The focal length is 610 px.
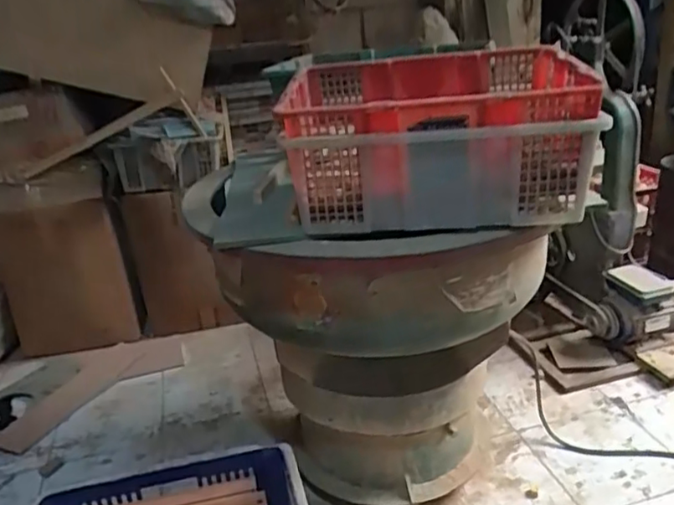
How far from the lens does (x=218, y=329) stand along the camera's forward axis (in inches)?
89.63

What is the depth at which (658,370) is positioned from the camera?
1.740 m

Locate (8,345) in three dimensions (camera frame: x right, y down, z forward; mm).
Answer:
(-1210, 343, 2225)

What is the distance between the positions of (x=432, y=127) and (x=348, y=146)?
124 mm

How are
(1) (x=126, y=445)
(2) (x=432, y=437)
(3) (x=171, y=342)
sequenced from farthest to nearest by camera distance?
(3) (x=171, y=342), (1) (x=126, y=445), (2) (x=432, y=437)

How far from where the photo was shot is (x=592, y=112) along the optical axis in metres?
0.861

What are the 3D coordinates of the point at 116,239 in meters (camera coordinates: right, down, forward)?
(-0.767, -0.047, 2.103)

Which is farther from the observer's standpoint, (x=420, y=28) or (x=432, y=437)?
(x=420, y=28)

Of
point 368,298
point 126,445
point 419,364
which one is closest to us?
point 368,298

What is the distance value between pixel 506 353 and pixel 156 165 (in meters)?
1.292

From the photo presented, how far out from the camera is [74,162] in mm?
2050

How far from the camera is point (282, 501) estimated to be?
997mm

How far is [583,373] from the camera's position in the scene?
1.775m

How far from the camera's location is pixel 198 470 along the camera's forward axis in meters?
1.031

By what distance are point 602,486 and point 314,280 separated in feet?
2.963

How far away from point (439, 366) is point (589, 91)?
58.1cm

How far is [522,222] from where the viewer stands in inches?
37.27

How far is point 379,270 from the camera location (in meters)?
0.936

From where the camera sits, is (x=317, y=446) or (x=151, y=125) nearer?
(x=317, y=446)

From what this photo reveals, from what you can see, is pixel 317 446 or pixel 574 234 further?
pixel 574 234

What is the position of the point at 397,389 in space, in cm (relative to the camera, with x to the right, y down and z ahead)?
(12.1, 27.3, 121.2)

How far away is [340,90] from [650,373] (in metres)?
1.257

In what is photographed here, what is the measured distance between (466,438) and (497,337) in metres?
0.297
